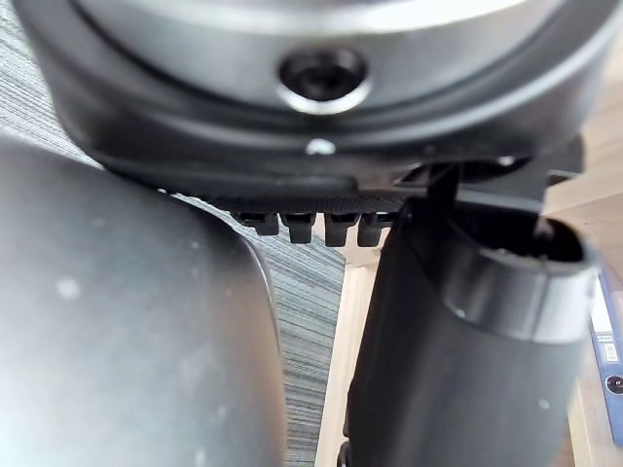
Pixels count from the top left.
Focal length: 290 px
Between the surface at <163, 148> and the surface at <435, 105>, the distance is 4.8 cm.
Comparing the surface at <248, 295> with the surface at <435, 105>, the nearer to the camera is the surface at <435, 105>.
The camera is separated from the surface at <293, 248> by 70.1 cm.
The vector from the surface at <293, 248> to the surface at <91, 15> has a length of 66.4 cm.
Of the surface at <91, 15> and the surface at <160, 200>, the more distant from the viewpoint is the surface at <160, 200>.
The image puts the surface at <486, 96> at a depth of 4.5 cm.
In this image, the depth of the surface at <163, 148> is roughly 5.3 cm.
